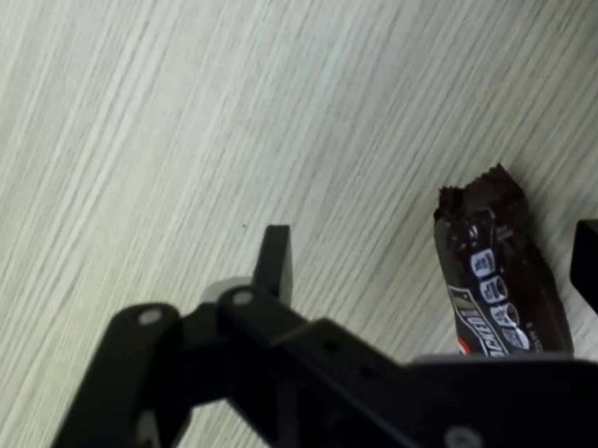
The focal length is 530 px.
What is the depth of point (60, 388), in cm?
25.4
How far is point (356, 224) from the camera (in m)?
0.200
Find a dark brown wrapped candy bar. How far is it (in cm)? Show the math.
Pixel: (500, 282)
Endpoints: (445, 284), (543, 256)
Size in the image = √((543 − 445)² + (284 − 256)²) = 102 px
True size ≈ 3.3 cm
Depth = focal length × true size ÷ size in the image = 530 × 3.3 ÷ 102 = 17.1 cm
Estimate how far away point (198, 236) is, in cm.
22.2
